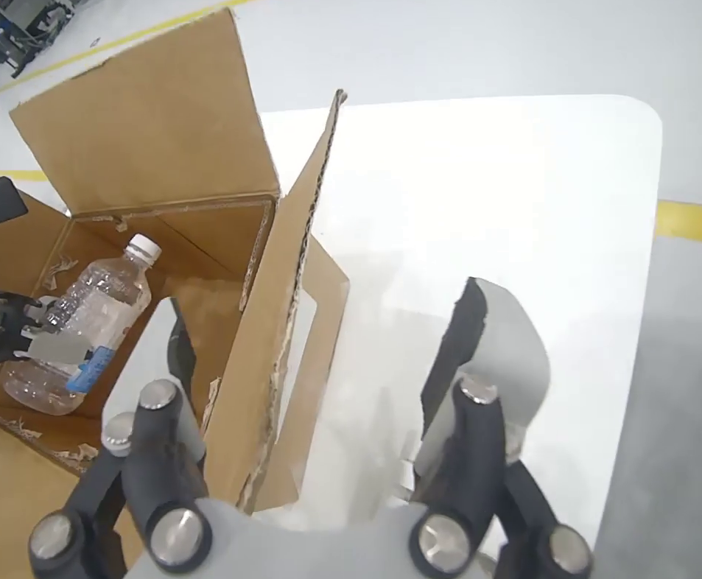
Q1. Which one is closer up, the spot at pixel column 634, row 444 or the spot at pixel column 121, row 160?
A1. the spot at pixel column 121, row 160

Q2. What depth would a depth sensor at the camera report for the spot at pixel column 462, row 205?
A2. around 0.392 metres

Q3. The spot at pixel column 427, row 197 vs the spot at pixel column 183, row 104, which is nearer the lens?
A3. the spot at pixel column 183, row 104

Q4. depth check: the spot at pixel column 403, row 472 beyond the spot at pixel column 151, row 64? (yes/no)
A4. yes

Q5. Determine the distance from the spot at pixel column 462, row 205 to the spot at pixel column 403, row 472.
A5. around 0.275 metres

